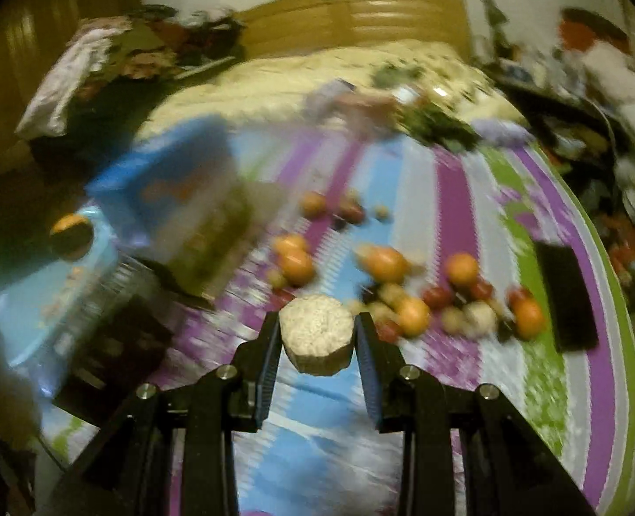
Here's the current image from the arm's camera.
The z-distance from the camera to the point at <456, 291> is 0.267 meters.
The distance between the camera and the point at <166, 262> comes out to 0.254 meters.
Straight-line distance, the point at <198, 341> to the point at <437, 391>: 0.287 meters.
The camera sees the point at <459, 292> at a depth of 0.264 meters.
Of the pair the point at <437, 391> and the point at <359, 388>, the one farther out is the point at <359, 388>.
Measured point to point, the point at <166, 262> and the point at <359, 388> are 0.232 meters apart.
